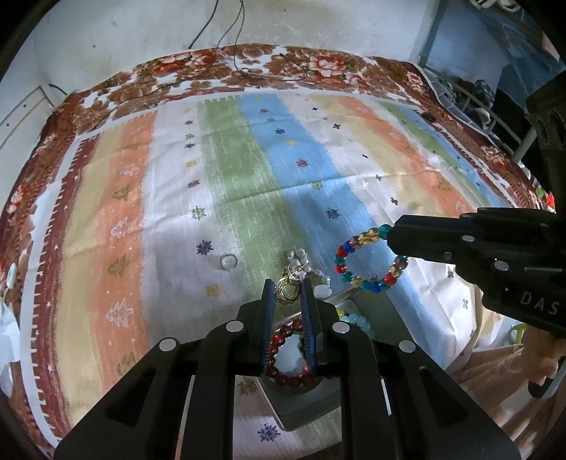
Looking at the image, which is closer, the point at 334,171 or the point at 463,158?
the point at 334,171

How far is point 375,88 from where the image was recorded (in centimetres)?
76.8

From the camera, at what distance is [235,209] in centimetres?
30.8

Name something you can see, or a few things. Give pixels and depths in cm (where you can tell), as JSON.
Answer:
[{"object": "metal tray", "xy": [307, 407], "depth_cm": 17.4}, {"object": "clear ring", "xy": [228, 262]}, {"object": "gold ornament", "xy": [288, 288], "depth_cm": 13.2}, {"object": "dark red bead bracelet", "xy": [279, 354]}, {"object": "multicoloured bead bracelet", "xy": [364, 262]}]

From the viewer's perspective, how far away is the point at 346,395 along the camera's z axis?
5.0 centimetres

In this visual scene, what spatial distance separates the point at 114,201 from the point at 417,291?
0.51 m

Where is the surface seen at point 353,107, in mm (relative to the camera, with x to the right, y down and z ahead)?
(209, -396, 579)

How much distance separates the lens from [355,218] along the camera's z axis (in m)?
0.33

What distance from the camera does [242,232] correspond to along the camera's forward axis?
11.42 inches

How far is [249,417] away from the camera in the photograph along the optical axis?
16.1 centimetres

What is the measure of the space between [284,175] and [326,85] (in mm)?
582

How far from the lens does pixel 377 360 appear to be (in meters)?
0.07

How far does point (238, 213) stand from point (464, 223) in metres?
0.27

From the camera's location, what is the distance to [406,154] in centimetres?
46.6

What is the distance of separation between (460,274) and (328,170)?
0.33 meters

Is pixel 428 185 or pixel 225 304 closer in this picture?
pixel 225 304

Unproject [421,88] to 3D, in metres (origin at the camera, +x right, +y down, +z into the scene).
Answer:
(0.751, -0.811, 0.834)

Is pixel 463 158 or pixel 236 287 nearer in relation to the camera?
pixel 236 287
